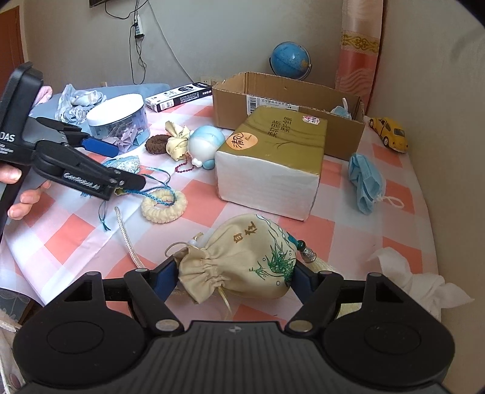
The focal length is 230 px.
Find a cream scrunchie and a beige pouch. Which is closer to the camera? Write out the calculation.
Cream scrunchie: at (157, 215), depth ≈ 21.0 cm
Beige pouch: at (250, 255), depth ≈ 12.6 cm
Compare the depths: 12.6 < 21.0
Closer: beige pouch
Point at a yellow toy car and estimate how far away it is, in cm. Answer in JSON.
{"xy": [393, 136], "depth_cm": 31.6}
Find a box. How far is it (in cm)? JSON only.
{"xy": [268, 164], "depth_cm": 18.5}
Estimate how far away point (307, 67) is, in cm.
91.8
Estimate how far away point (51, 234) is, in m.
0.200
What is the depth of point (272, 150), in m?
0.195
